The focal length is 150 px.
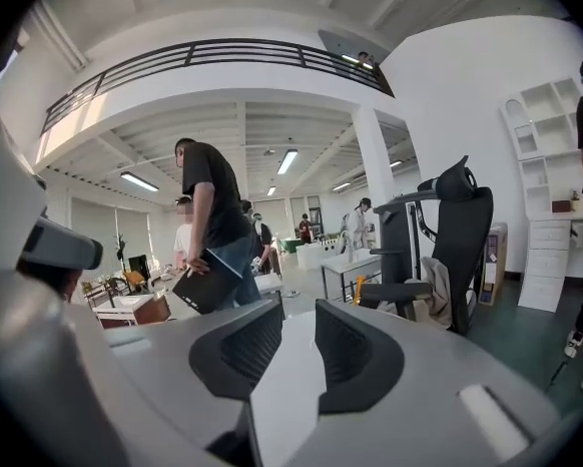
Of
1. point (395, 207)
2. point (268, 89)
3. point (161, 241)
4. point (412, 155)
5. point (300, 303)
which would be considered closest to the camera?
point (395, 207)

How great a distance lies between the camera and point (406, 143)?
9.099 ft

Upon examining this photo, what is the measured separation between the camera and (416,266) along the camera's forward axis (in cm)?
84.7

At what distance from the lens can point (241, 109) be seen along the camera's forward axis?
1453mm

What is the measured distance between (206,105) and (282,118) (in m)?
1.100

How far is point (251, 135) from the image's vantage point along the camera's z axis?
2.295m

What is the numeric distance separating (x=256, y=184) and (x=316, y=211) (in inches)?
83.79

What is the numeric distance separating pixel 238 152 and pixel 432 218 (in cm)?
319.6

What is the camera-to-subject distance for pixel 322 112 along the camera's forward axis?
6.179 feet

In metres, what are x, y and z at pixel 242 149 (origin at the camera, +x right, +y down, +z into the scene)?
(-0.853, -1.437, 2.356)

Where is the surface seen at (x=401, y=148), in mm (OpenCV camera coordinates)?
(2729, -2113, 2933)

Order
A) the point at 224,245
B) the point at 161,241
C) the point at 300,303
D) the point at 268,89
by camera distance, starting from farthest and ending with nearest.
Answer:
the point at 161,241 → the point at 300,303 → the point at 268,89 → the point at 224,245

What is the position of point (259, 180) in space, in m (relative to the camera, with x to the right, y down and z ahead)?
(-0.991, -1.629, 4.510)

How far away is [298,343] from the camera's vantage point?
1.261 feet

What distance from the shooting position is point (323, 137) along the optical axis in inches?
105.06

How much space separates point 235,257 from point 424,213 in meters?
1.200

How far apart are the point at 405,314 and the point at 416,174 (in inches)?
201.88

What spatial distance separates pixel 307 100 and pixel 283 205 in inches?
147.85

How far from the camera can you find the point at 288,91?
1.207 metres

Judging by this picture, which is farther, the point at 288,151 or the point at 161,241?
the point at 161,241

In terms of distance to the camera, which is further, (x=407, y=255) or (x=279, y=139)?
(x=279, y=139)

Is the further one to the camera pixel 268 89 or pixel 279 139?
pixel 279 139

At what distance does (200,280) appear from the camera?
64.9cm
